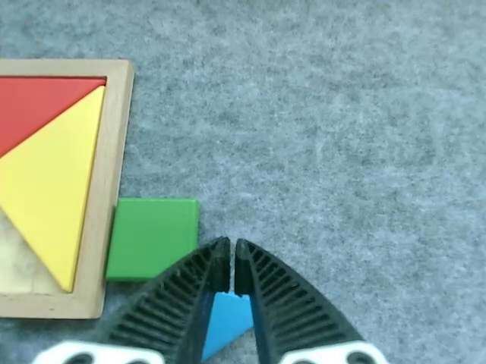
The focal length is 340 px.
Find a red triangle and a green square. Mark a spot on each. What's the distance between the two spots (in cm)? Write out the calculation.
Red triangle: at (31, 101), depth ≈ 16.2 cm
Green square: at (154, 233), depth ≈ 14.5 cm
Gap in the image plane ≈ 8.7 cm
Depth gap = 16.2 - 14.5 = 1.7 cm
Distance = sqrt(gap in the image plane^2 + depth gap^2) = sqrt(8.7^2 + 1.7^2) = 8.9 cm
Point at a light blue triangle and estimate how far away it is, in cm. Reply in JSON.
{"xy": [231, 318], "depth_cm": 13.6}
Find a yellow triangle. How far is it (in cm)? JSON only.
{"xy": [44, 172], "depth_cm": 15.2}
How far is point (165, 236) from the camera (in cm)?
14.4
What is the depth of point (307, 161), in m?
0.16
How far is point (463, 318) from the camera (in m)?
0.14
